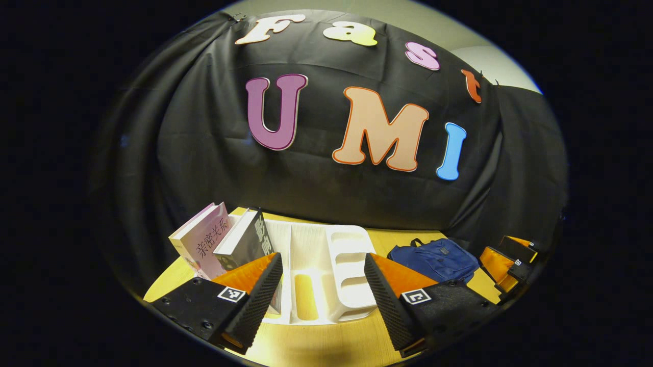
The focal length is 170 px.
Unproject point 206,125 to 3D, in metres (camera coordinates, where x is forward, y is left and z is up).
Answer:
(0.472, 0.477, 0.283)

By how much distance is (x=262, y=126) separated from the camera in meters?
0.493

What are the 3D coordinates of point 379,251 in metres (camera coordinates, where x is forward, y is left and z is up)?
(0.563, -0.201, -0.276)

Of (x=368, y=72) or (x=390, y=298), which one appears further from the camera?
(x=368, y=72)

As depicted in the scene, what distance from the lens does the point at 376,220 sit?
2.249 feet

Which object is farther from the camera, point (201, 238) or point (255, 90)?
point (255, 90)

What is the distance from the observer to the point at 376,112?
46.7 cm

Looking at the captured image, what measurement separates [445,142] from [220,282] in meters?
0.763

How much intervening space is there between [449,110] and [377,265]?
0.702 meters

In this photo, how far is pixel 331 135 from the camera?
0.514 m

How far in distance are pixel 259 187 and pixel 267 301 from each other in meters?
0.580

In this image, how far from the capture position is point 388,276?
99 millimetres

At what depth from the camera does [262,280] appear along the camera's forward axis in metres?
0.092

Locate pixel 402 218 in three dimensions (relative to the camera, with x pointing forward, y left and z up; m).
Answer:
(0.689, -0.349, -0.161)

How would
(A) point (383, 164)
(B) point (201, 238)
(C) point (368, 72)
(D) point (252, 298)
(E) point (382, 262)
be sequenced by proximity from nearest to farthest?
(D) point (252, 298) → (E) point (382, 262) → (B) point (201, 238) → (C) point (368, 72) → (A) point (383, 164)

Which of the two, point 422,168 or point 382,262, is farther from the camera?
point 422,168

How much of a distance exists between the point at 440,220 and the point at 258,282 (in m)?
0.914

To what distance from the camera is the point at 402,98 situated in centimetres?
44.1

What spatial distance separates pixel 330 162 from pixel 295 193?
193 mm

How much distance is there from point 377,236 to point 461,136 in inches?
25.05

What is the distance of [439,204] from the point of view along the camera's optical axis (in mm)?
659

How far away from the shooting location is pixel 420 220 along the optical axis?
707mm

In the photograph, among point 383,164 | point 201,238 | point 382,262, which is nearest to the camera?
point 382,262
